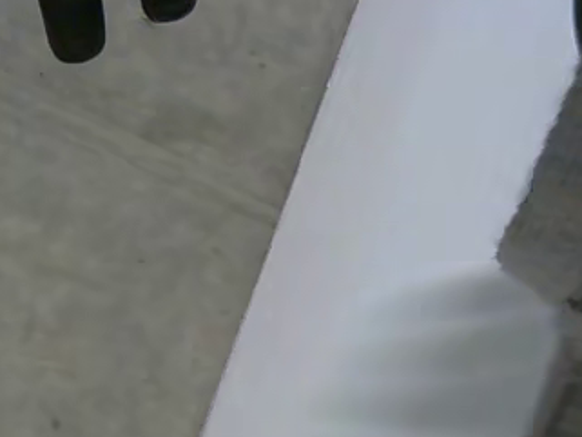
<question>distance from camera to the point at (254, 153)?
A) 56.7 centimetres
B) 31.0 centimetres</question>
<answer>A)</answer>
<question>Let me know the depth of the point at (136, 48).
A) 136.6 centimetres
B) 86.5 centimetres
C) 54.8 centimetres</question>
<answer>C)</answer>
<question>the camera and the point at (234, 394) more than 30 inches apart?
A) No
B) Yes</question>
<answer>A)</answer>
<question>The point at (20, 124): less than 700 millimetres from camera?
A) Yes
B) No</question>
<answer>A)</answer>
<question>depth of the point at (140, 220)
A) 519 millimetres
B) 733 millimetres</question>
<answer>A)</answer>
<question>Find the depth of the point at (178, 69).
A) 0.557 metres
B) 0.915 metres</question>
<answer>A)</answer>
